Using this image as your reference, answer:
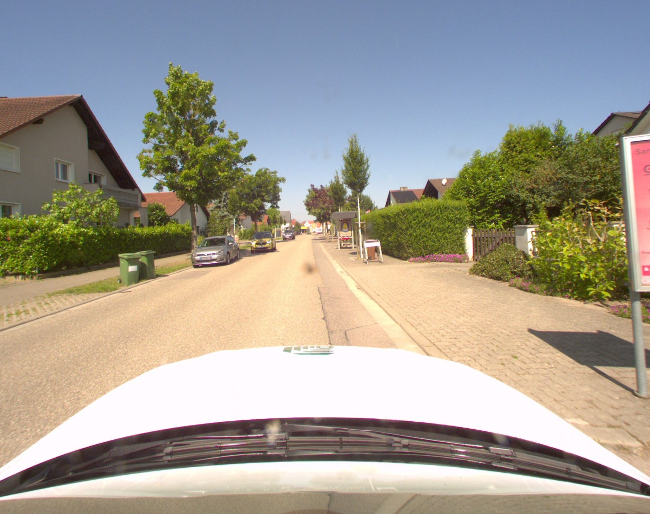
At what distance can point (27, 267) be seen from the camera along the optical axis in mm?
11532

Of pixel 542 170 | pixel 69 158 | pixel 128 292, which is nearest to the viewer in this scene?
pixel 128 292

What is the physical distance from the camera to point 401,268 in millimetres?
11092

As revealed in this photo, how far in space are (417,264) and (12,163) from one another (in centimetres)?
1937

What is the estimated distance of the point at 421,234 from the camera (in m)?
13.0

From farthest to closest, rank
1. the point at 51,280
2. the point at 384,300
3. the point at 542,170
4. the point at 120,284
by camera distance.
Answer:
1. the point at 542,170
2. the point at 51,280
3. the point at 120,284
4. the point at 384,300

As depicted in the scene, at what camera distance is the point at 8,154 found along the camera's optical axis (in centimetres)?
1370

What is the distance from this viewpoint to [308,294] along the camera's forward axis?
24.8 ft

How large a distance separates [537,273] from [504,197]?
8021mm

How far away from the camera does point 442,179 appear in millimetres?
50312

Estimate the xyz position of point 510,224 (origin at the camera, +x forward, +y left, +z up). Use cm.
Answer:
(1506, -857, 156)

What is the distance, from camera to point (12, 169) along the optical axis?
13849mm

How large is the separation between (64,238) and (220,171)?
7.71 meters

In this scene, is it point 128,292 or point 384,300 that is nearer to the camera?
point 384,300

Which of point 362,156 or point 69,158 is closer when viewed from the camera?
point 362,156

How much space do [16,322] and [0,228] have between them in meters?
8.72

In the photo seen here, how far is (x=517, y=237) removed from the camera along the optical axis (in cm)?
985

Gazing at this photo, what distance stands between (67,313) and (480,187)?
15653 mm

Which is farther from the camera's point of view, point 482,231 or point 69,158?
point 69,158

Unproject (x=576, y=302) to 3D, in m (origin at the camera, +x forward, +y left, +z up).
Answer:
(5.83, -4.34, -0.75)

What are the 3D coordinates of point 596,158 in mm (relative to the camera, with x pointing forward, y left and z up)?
(12076, -10087, 3677)

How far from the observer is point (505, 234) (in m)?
13.1

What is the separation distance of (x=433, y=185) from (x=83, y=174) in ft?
157
